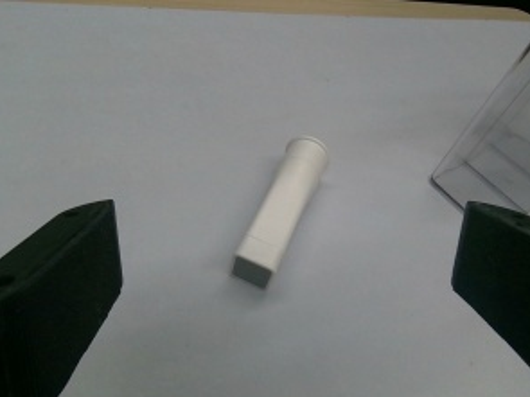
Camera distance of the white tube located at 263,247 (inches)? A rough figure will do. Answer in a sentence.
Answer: Seen from the camera, the white tube located at 263,247 lies at a depth of 7 inches.
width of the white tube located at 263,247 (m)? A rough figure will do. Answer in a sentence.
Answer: To grasp the white tube located at 263,247, the gripper must open about 0.02 metres.
